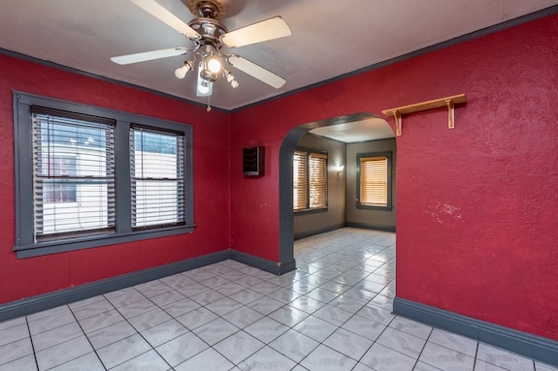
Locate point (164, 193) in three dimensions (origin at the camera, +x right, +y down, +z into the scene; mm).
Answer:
(-1659, 117, 3664)

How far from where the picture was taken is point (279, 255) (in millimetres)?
3750

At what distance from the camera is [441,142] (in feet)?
7.83

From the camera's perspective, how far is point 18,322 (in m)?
2.38

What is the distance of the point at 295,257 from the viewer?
15.4 ft

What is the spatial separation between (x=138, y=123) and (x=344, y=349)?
3451 millimetres

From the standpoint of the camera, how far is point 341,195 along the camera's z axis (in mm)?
7616

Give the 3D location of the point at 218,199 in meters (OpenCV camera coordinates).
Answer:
(-1.02, 0.24, 4.30)

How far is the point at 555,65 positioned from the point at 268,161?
2.98m

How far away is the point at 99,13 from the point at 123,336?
2.63 meters

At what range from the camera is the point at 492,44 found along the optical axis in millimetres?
2146

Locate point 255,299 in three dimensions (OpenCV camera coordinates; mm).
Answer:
(-271, 1324, 2924)

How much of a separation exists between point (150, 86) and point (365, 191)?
20.0ft

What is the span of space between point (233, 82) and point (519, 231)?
2.53 metres

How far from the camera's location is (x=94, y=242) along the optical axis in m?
2.98

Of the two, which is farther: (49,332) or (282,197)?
(282,197)

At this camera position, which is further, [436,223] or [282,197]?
[282,197]

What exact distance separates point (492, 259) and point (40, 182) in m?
4.36

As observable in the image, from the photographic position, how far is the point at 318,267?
4.08 m

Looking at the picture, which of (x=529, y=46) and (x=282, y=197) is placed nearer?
(x=529, y=46)

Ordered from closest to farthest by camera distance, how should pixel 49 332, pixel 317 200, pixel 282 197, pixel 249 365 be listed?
pixel 249 365
pixel 49 332
pixel 282 197
pixel 317 200

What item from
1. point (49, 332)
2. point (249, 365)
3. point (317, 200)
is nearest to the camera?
point (249, 365)

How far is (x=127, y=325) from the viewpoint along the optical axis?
2348 millimetres
